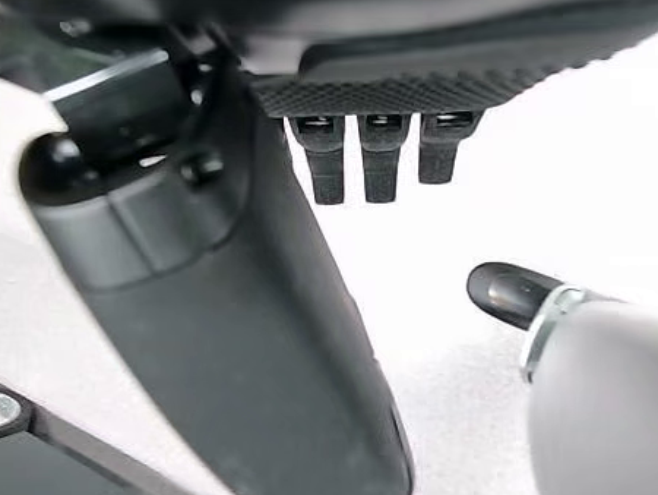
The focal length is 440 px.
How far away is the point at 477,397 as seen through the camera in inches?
20.07

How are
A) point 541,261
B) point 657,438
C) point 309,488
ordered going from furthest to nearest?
point 541,261 > point 657,438 > point 309,488

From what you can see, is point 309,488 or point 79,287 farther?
point 309,488

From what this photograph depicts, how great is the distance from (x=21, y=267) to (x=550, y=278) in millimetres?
761

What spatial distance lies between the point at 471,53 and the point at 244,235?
40 millimetres

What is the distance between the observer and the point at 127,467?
605 mm

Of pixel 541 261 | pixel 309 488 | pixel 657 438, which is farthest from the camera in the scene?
pixel 541 261

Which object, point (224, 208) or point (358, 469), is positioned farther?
point (358, 469)

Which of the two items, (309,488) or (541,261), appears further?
(541,261)

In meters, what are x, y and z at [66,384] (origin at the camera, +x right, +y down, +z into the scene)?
(-0.387, 0.201, 0.649)

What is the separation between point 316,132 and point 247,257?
7.6 cm

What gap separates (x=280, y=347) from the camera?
0.209ft

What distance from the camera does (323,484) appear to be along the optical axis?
7.8 centimetres

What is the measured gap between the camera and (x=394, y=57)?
0.062 metres

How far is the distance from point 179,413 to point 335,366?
25 mm

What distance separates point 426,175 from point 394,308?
400 millimetres

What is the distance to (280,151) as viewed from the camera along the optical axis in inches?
2.57

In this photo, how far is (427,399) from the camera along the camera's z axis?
1.727 feet

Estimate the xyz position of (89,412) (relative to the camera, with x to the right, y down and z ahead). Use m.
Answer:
(-0.343, 0.235, 0.633)

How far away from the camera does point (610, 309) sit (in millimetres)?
164

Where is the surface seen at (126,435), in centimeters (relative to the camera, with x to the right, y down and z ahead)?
(-28.0, 25.9, 60.9)

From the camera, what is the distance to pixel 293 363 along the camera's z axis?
65 millimetres

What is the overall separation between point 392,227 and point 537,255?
0.555 ft
